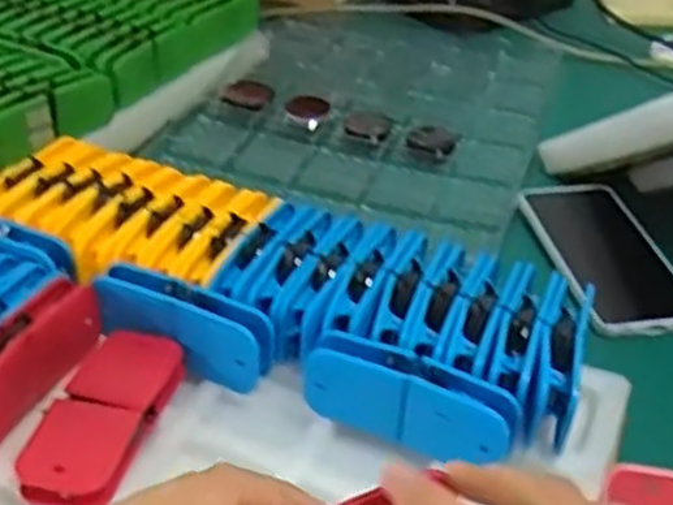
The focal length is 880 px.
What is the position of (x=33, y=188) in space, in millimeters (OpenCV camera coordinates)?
(-199, -42, 577)

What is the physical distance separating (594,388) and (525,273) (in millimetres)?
75

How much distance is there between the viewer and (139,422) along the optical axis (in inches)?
17.61

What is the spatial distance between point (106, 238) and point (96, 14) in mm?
360

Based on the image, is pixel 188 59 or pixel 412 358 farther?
pixel 188 59

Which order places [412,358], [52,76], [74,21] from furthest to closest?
[74,21] → [52,76] → [412,358]

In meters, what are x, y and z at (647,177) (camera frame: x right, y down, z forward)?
(0.250, -0.060, 0.714)

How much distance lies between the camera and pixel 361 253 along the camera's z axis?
20.72 inches

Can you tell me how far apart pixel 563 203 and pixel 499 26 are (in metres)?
0.36

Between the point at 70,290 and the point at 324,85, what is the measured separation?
0.41 meters

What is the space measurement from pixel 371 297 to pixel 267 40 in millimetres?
489

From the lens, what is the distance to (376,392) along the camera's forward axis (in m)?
0.45

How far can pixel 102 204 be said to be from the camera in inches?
21.96

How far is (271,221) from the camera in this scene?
552mm

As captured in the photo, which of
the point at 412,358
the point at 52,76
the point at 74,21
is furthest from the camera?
the point at 74,21

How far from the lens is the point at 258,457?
18.08 inches

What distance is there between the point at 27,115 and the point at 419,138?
1.040 ft

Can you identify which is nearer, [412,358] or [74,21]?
[412,358]

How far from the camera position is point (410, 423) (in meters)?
0.45

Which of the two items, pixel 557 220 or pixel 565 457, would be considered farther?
pixel 557 220

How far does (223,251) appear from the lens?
52.6cm

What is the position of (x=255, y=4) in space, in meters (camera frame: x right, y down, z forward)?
(-0.082, -0.250, 0.891)

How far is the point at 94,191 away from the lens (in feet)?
1.87
